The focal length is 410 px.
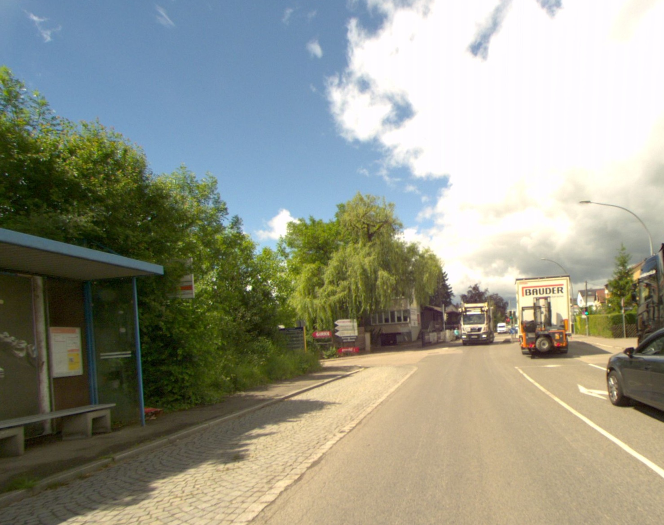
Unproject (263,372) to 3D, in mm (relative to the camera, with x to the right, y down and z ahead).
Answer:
(-2239, 3865, 14905)

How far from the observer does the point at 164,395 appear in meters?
9.39

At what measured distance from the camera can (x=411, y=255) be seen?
3656 cm

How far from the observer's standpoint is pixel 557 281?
17.6m

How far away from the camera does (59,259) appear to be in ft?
21.6

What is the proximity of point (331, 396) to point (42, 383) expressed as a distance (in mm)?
5917

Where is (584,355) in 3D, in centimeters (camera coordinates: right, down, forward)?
(1276, 448, 1799)

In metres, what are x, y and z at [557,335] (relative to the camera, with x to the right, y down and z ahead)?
(9.89, 3.05, 16.01)

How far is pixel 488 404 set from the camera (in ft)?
26.0

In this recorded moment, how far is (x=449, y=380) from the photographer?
12216 millimetres

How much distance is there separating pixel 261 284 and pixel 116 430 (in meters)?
11.9

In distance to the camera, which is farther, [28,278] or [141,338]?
[141,338]

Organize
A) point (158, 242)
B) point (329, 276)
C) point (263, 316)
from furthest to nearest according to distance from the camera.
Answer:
point (329, 276) > point (263, 316) > point (158, 242)

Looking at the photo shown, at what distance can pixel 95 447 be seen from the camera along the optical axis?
7230mm

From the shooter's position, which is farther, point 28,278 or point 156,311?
point 156,311

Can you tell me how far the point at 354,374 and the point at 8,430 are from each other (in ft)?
38.9

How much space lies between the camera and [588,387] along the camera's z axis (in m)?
8.96

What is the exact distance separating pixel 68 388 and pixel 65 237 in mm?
2728

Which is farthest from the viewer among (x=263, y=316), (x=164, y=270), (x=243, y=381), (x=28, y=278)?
(x=263, y=316)

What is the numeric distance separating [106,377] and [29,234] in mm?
3151

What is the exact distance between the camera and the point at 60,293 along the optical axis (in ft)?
27.3

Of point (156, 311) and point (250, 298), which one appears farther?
point (250, 298)

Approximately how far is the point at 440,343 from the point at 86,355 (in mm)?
36327
